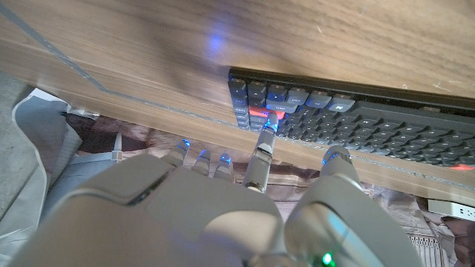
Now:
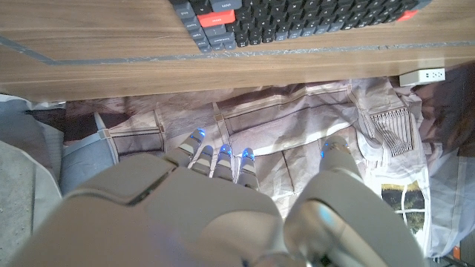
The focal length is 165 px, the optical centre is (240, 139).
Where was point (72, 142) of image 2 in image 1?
[84, 153]
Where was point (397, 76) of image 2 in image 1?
[425, 199]
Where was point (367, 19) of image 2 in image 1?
[417, 157]
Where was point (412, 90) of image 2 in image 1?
[442, 219]
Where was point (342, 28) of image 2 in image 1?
[387, 155]
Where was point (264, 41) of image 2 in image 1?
[303, 139]
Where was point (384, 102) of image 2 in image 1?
[409, 223]
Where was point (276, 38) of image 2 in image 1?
[316, 141]
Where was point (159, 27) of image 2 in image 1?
[209, 97]
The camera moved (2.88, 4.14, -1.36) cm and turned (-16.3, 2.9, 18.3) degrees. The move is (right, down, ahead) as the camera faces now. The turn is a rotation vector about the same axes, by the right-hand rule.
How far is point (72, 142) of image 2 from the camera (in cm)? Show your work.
In image 1: (84, 153)
Lens distortion: small
Without the rotation = (84, 153) rotated by (16.3, -2.9, -18.3) degrees = (77, 157)
Parallax in y = 157 - 142 = 15 px
Pixels from centre = 157 - 139 = 18 px
Depth = (focal length · move down - pixels from centre · move ahead) / parallax = (165 · 4.14 - 18 · (-1.36)) / 15 = (683.1 - (-24.48)) / 15 = 707.58 / 15 = 47.2 cm
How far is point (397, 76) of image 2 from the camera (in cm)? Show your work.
In image 1: (425, 199)
Lens distortion: small, but non-square pixels can throw off triangulation
Depth ≈ 71.6 cm
